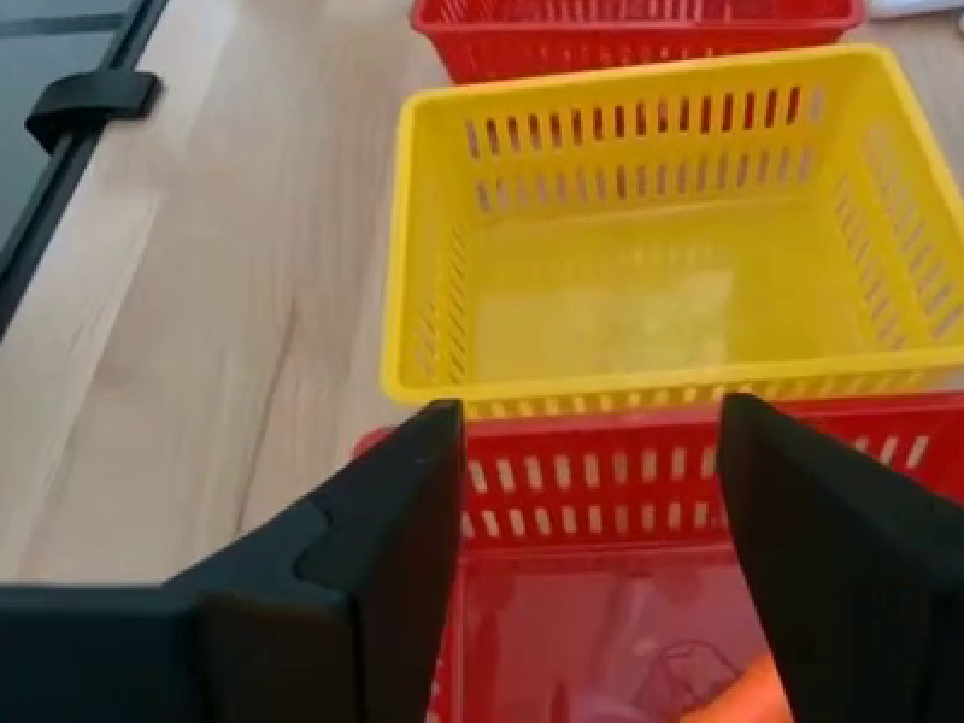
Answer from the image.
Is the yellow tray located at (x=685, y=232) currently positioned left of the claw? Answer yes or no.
No.
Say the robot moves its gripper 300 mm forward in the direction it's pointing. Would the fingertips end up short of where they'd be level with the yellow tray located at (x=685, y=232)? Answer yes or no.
No.
